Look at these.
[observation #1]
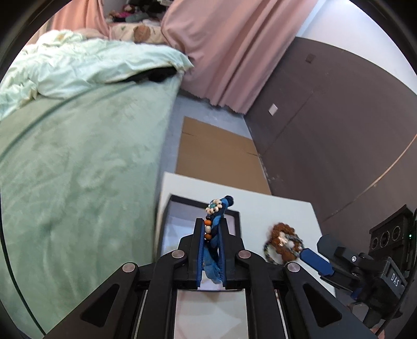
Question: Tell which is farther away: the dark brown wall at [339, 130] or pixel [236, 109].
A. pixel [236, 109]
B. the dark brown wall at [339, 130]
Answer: A

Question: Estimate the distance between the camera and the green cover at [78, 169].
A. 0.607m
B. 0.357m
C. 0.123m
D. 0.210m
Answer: D

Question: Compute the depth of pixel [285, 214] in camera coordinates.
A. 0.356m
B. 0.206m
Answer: A

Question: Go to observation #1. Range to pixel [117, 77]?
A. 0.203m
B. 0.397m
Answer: B

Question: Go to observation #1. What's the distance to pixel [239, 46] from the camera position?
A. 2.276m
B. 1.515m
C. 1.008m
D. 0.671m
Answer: C

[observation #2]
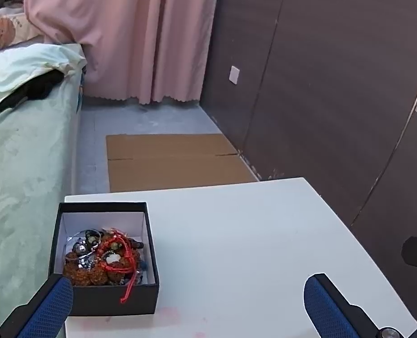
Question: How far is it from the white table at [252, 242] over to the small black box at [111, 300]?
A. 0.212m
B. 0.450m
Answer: A

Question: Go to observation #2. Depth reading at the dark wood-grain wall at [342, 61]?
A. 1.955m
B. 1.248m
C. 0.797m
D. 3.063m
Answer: C

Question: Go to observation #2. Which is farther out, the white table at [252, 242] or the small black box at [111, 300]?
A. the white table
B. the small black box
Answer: A

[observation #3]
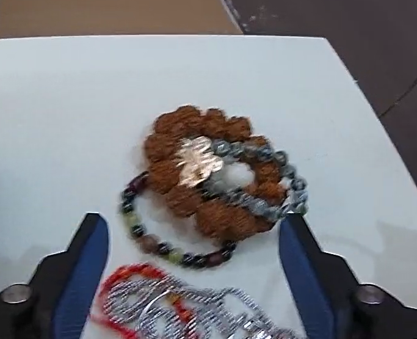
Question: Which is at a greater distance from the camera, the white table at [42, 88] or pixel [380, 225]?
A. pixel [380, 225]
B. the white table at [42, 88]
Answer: A

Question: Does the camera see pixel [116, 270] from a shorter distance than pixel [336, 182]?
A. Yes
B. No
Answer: A

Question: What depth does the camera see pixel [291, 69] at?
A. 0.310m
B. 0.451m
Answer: A

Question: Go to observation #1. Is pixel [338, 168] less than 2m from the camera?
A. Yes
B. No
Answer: A

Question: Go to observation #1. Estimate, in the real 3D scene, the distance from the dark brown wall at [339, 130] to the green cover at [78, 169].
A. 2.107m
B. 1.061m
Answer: B

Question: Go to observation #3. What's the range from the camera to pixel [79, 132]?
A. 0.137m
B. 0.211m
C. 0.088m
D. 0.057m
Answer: B

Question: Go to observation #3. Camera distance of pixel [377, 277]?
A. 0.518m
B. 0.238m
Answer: B

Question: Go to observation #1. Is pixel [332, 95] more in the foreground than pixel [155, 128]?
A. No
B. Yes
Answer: A

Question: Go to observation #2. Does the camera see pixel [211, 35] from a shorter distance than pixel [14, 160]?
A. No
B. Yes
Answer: A

